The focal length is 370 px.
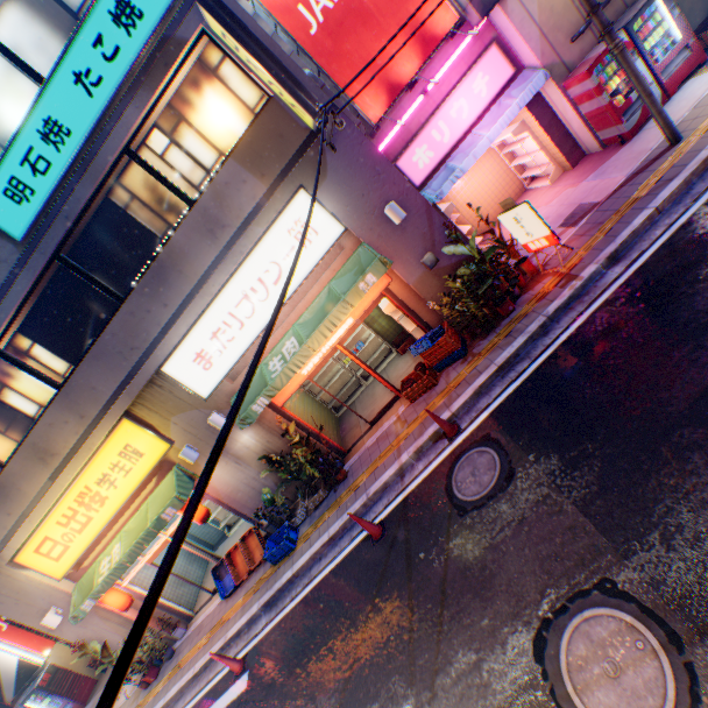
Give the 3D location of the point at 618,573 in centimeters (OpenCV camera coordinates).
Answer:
(295, 244, 406)

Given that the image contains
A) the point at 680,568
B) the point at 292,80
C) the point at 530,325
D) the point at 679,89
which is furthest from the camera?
the point at 679,89

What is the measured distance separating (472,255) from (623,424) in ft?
15.6

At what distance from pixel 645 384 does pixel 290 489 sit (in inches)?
350

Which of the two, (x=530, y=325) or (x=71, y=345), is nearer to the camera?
(x=530, y=325)

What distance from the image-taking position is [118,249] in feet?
28.5

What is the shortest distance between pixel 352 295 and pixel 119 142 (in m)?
5.46

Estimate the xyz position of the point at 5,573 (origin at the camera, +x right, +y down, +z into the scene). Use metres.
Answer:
(-9.62, 6.06, 10.36)

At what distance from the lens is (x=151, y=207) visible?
27.7 ft

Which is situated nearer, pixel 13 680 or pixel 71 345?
pixel 71 345

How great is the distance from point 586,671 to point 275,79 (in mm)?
9449

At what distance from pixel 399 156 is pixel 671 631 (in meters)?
10.5

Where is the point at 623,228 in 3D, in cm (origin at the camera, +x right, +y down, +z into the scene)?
(537, -249, 737)

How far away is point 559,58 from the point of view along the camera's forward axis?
9357 mm

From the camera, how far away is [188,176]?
27.3 ft

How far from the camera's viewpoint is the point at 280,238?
27.7ft

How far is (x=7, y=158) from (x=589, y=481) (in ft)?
37.7

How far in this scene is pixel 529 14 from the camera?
9007mm

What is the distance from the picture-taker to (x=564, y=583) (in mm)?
4420

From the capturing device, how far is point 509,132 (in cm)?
1097

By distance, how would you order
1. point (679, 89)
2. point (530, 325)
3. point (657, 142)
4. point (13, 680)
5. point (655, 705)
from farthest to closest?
point (13, 680) → point (679, 89) → point (657, 142) → point (530, 325) → point (655, 705)

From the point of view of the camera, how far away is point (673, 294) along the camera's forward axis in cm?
577

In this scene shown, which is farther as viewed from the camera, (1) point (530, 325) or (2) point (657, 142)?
(2) point (657, 142)
